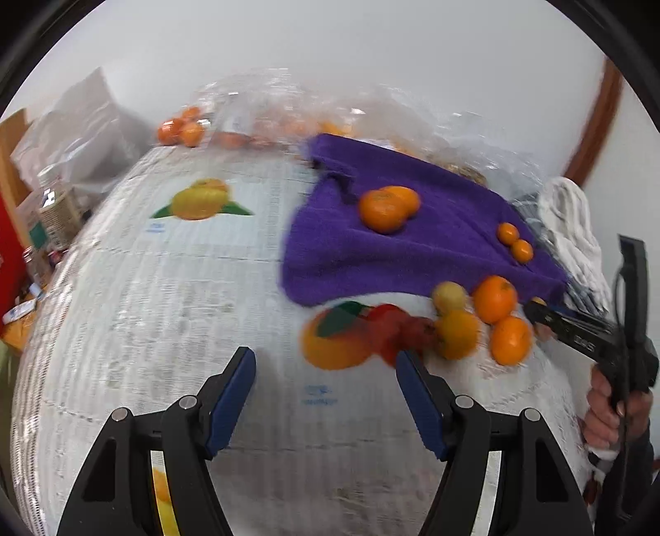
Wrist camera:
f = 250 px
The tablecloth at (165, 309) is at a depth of 127 mm.
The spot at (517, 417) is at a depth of 63 mm.
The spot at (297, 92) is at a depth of 273 mm.
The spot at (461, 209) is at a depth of 313 mm.
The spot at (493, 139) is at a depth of 396 mm.
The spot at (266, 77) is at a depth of 245 mm.
